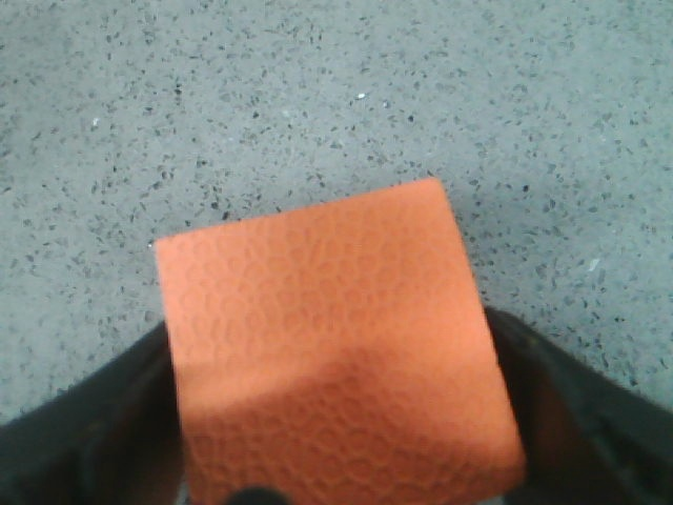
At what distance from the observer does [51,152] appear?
175 mm

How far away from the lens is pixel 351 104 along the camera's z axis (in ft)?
0.60

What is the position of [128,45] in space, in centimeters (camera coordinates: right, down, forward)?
(-7.6, -6.7, 19.1)

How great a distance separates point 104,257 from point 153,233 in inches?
0.63

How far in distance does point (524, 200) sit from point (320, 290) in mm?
103

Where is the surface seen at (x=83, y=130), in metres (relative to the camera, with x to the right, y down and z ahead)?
(-0.087, -0.034, 0.178)

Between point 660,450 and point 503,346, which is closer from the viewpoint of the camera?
point 660,450

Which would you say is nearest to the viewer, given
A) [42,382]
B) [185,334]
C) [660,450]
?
[660,450]

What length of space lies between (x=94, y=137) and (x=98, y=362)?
0.249 feet

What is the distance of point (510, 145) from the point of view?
17.9 cm

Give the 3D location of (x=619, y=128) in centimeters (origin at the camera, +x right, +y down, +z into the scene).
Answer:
(9.9, -3.5, 18.3)

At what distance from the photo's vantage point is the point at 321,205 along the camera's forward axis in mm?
101

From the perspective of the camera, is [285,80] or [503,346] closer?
[503,346]

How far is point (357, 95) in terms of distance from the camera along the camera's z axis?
7.30 inches

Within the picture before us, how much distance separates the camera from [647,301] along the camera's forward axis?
16.1 cm

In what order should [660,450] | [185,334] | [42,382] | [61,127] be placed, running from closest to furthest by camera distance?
[660,450] < [185,334] < [42,382] < [61,127]

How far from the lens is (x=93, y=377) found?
8.4 cm

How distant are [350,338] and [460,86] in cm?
12.5

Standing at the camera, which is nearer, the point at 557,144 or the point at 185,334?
the point at 185,334

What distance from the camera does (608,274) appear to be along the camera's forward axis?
0.16m

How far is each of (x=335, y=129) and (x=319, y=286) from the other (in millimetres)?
96

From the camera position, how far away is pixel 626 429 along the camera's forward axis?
7.1 centimetres
